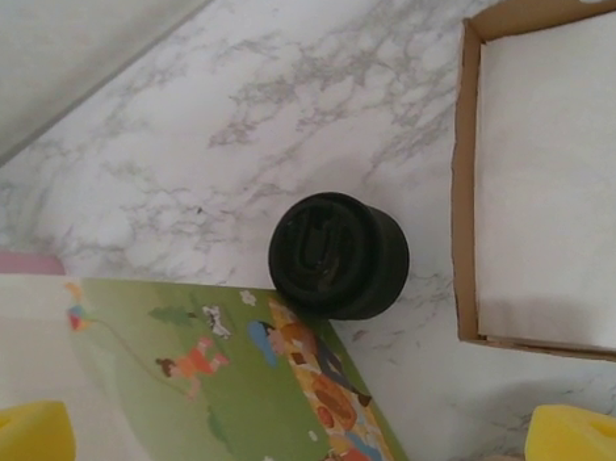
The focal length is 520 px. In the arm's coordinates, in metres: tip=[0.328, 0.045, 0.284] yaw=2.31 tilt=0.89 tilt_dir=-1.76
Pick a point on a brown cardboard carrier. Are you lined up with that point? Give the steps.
Brown cardboard carrier: pixel (549, 7)
Going straight down, the gripper lands at: (573, 378)
Offset right in the image ≈ 0.018 m (measured in the arm's xy plane; from this camera angle, the point appears left of the landing spot)
Offset up in the image ≈ 0.219 m
Image right, in the arm's axes = (cos(yaw), sin(yaw)) = (cos(2.31), sin(2.31)) = (-0.674, 0.739)
Image up, in the arm's axes = (-sin(yaw), cos(yaw)) = (-0.739, -0.674)
Move = offset right × image right + offset up × image up = 0.018 × (-0.674, 0.739) + 0.219 × (-0.739, -0.674) = (-0.174, -0.134) m
New position = tip + move = (0.328, 0.045) + (-0.174, -0.134) = (0.154, -0.089) m
Distance to move = √((-0.174)² + (-0.134)²) = 0.220 m
Lined up (within 0.02 m)? 0.220 ≥ 0.02, so no
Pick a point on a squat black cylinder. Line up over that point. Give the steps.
Squat black cylinder: pixel (339, 258)
Going straight down, the gripper lands at: (573, 378)
Offset right in the image ≈ -0.123 m
Offset up in the image ≈ 0.077 m
Image right, in the arm's axes = (cos(yaw), sin(yaw)) = (cos(2.31), sin(2.31)) = (-0.674, 0.739)
Image up, in the arm's axes = (-sin(yaw), cos(yaw)) = (-0.739, -0.674)
Move = offset right × image right + offset up × image up = -0.123 × (-0.674, 0.739) + 0.077 × (-0.739, -0.674) = (0.026, -0.143) m
New position = tip + move = (0.328, 0.045) + (0.026, -0.143) = (0.354, -0.098) m
Distance to move = √(0.026² + (-0.143)²) = 0.145 m
Already lined up (within 0.02 m)? 0.145 ≥ 0.02, so no
